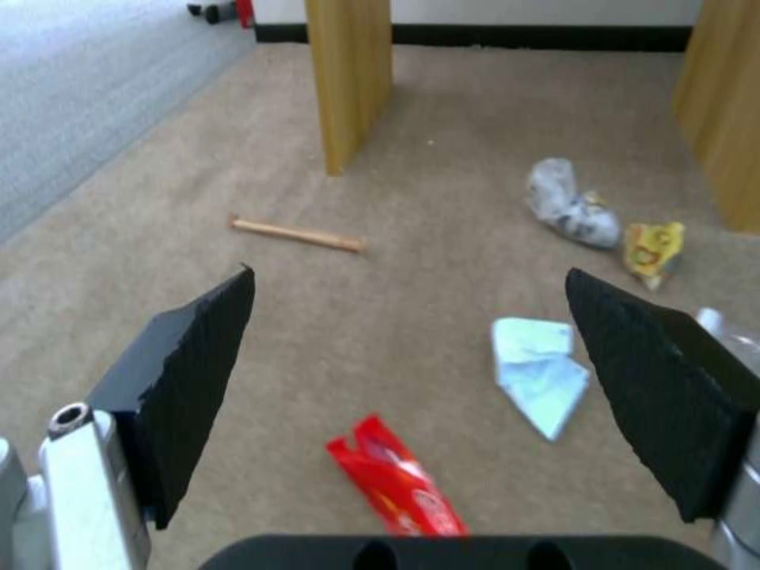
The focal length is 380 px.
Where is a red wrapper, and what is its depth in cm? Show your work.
Pixel: (396, 488)
Opposite edges: (373, 507), (422, 467)
Apparent size = sqrt((422 - 373)^2 + (507 - 467)^2) = 63 px
Real size ≈ 5.9 cm
Distance = focal length * real size / apparent size = 380 * 5.9 / 63 = 35.6 cm
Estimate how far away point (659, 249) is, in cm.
52.4
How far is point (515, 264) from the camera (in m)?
0.571
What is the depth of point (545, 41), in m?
1.084
